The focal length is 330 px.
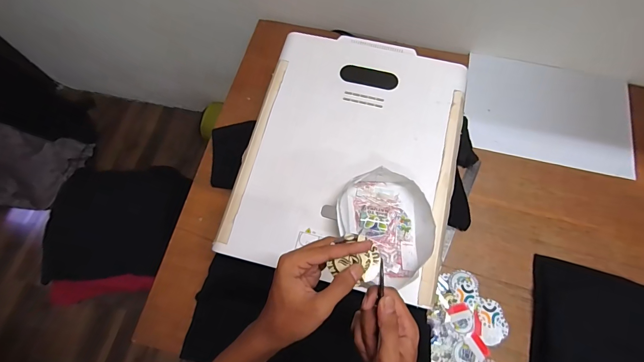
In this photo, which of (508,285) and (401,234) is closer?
(401,234)

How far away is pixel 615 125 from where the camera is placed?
0.823 metres

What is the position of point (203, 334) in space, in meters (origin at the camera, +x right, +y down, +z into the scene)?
(-0.244, 0.316, 0.669)

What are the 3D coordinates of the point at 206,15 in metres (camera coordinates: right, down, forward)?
(-0.613, -0.878, 1.729)

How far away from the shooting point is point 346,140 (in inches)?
25.62

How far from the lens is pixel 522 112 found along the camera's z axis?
2.932 feet

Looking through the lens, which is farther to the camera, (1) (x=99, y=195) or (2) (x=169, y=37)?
(2) (x=169, y=37)

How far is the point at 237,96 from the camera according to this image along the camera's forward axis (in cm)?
88.1

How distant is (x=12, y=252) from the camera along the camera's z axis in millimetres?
1580

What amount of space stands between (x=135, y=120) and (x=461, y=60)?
1.700 meters

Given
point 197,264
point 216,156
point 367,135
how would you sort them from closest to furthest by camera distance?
point 367,135 → point 197,264 → point 216,156

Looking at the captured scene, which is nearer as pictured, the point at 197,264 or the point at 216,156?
the point at 197,264

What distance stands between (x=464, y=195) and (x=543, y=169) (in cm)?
21.0

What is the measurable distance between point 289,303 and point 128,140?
1.813m

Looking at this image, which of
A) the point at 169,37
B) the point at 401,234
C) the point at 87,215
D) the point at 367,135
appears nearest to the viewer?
the point at 401,234

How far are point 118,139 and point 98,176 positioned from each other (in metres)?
0.933

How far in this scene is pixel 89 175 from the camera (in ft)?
3.216

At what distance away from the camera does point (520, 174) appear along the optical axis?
78.6 centimetres

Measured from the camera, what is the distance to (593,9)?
31.58 inches

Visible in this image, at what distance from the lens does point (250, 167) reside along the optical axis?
636 mm

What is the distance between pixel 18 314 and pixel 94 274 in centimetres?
86.7

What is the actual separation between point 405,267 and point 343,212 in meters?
0.145

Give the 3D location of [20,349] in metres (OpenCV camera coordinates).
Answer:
(-1.298, 0.726, 1.400)
